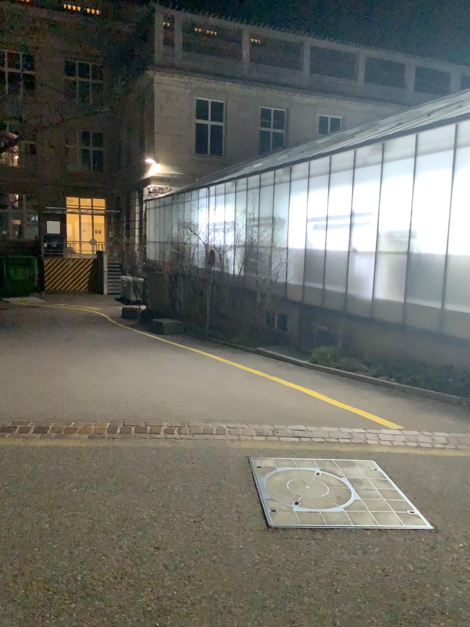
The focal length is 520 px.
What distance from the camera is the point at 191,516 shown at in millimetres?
3324

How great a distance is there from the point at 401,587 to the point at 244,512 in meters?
1.07

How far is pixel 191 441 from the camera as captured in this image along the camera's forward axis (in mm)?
4629

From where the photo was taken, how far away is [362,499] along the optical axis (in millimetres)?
3658

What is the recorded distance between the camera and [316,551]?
300 centimetres

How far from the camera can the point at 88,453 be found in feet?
13.9

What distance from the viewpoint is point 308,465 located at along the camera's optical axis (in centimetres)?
421

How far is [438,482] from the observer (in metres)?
4.04

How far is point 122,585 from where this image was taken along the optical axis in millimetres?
2615

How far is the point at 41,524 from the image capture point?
3.14m

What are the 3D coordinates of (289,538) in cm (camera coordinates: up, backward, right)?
(-139, -312, 33)

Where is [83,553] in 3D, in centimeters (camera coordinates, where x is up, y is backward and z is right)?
(-136, -287, -83)

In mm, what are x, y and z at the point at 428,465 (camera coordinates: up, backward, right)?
(-1328, -4348, 1626)

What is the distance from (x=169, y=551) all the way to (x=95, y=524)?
1.76ft
